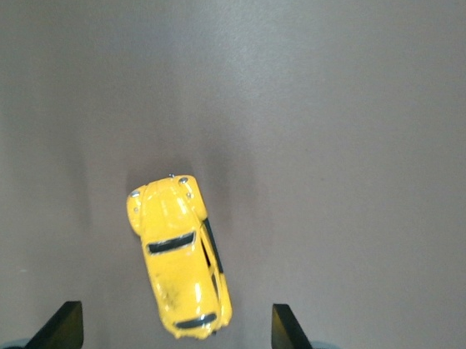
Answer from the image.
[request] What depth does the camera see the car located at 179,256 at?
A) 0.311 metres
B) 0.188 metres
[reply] B)
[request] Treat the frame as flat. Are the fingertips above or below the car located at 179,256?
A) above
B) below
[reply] B)
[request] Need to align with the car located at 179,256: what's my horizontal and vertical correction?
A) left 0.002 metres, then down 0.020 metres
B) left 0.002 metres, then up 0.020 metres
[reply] B)
